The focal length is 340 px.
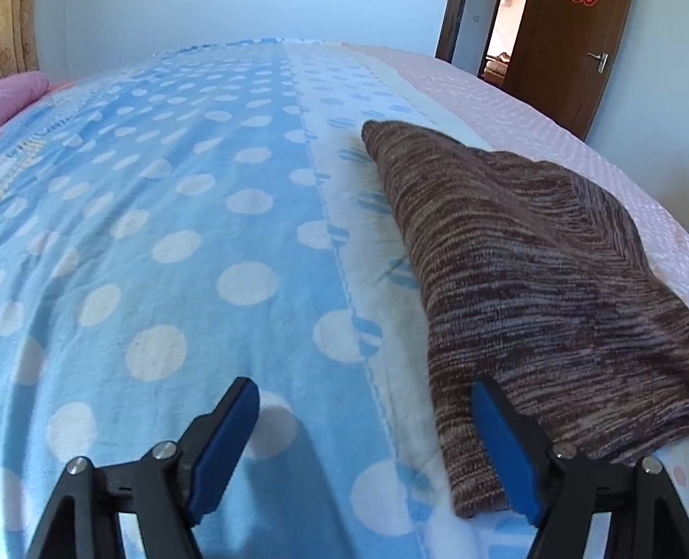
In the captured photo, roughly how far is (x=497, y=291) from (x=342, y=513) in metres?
0.101

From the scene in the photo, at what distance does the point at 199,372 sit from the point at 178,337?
2.2 cm

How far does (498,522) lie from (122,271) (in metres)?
0.219

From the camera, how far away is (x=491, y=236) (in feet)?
0.447

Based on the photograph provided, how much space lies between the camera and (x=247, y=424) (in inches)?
3.79

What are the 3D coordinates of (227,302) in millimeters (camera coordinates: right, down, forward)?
(-56, 10, 152)

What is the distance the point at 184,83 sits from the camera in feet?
1.507

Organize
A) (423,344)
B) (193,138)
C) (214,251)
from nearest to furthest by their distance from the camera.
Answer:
1. (423,344)
2. (214,251)
3. (193,138)

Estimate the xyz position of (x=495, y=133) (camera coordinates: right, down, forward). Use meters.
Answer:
(0.202, -0.202, 0.394)

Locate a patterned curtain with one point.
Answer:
[3,10]

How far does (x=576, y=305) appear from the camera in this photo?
4.90 inches

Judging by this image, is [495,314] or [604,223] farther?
[604,223]

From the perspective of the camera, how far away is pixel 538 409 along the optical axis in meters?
0.102

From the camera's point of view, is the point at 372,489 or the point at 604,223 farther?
the point at 604,223

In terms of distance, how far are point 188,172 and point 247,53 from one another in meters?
0.713

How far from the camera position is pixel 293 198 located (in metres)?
0.216

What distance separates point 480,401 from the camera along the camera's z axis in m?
0.096

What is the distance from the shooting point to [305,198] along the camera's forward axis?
0.217 metres
